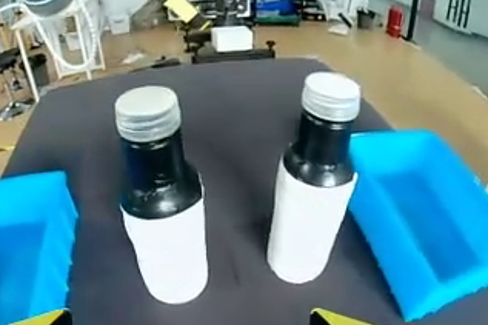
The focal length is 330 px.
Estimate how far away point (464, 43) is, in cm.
245.1
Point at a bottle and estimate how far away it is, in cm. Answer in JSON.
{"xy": [317, 179], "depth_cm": 22.7}
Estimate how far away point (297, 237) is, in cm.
27.2
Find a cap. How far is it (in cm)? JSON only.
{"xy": [147, 111], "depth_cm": 17.7}
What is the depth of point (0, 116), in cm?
219.3
